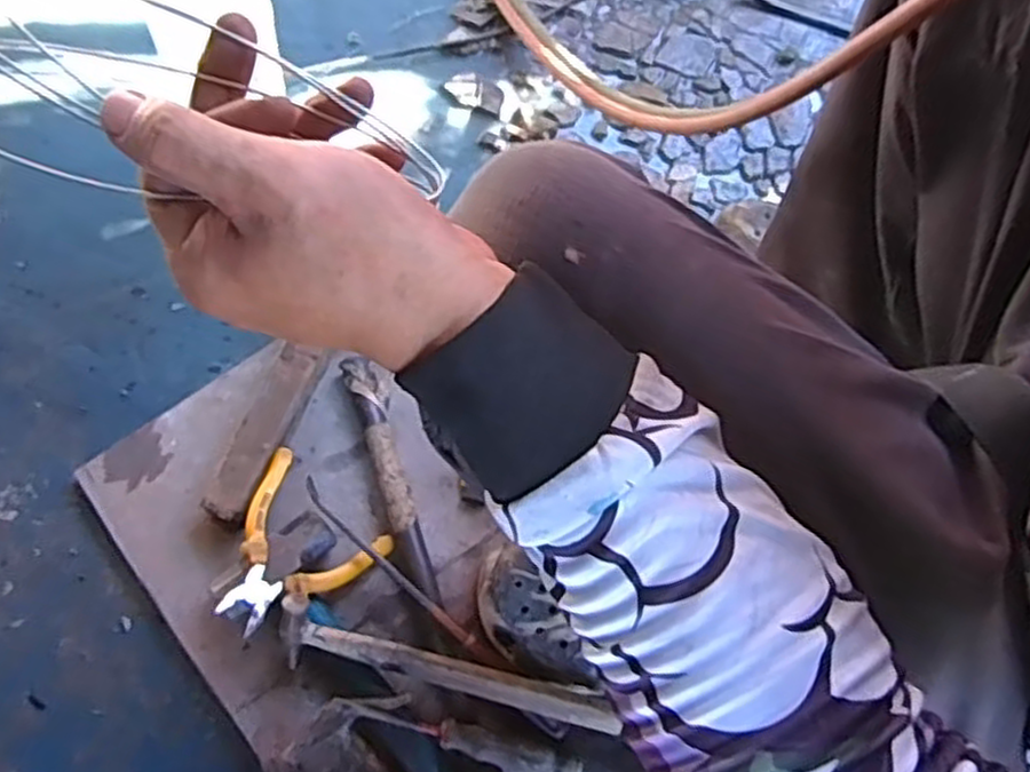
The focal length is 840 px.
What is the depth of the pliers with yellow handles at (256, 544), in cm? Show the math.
Edge pixels: (285, 448), (245, 639)
Real size ≈ 15.7 cm
Apparent size = √((285 - 245)² + (639 - 448)²) = 195 px
Distance from the camera = focal length · real size / apparent size = 840 · 15.7 / 195 = 67.6 cm
